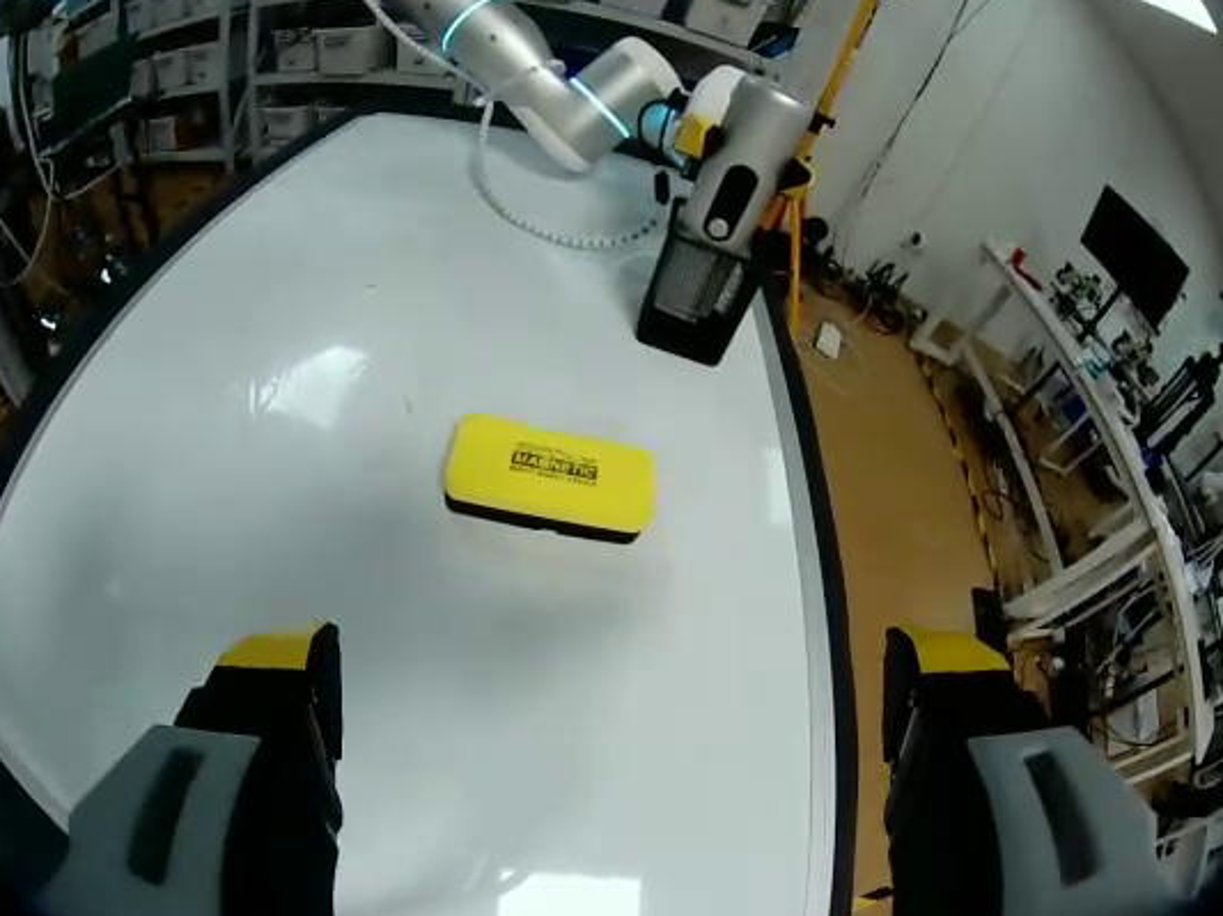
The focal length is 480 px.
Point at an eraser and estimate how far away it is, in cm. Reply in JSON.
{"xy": [549, 474], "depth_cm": 25.5}
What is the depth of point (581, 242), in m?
0.45
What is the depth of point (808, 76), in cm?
169.5
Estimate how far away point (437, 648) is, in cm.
20.0
